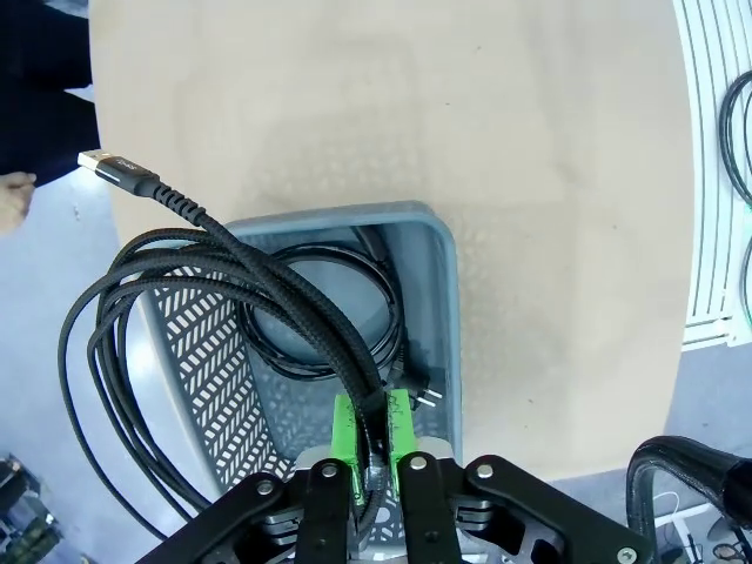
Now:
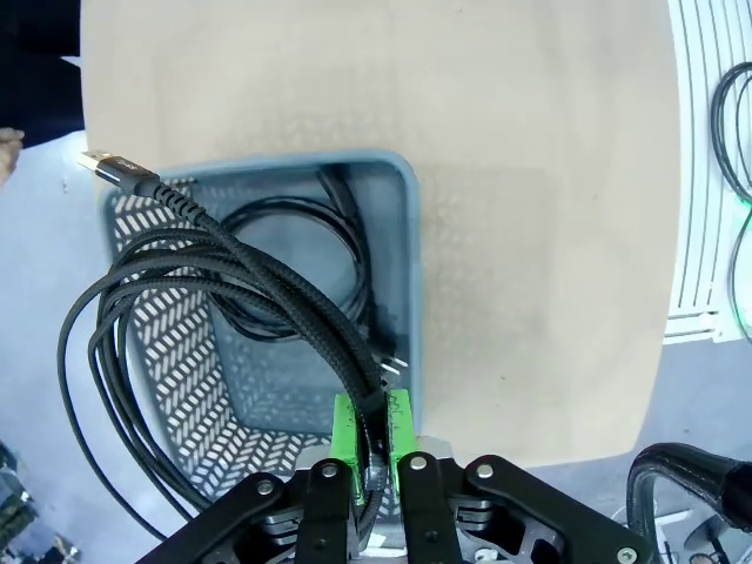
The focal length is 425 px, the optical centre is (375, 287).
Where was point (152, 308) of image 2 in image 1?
[194, 358]
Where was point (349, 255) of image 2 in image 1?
[382, 296]
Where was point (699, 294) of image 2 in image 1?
[713, 301]
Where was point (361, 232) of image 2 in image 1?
[393, 274]
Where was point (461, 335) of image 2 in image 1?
[491, 363]
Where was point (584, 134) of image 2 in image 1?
[603, 166]
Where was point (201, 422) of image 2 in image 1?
[245, 459]
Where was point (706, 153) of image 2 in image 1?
[716, 164]
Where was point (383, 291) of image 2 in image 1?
[416, 329]
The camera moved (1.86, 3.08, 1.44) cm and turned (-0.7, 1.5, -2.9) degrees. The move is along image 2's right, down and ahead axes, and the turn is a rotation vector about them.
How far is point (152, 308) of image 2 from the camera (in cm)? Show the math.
Match in image 1: (194, 358)
Lens distortion: too large to triangulate
Depth ≈ 31.3 cm
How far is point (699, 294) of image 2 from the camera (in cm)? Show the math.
Match in image 1: (713, 301)
Lens distortion: too large to triangulate
Depth ≈ 50.2 cm
